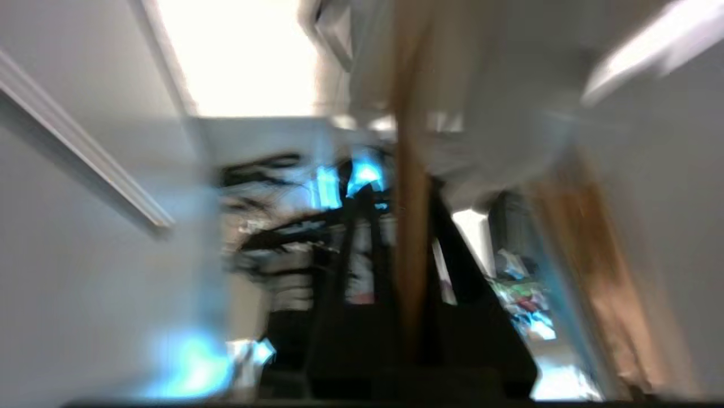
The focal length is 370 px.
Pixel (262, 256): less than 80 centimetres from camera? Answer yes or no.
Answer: yes
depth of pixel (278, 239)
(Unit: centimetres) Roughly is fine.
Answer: 39 centimetres
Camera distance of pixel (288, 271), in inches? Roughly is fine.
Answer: 15 inches
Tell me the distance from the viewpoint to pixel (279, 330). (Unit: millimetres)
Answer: 361 millimetres
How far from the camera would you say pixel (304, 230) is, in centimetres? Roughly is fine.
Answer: 38 centimetres
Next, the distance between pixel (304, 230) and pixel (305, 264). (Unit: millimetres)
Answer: 36 millimetres
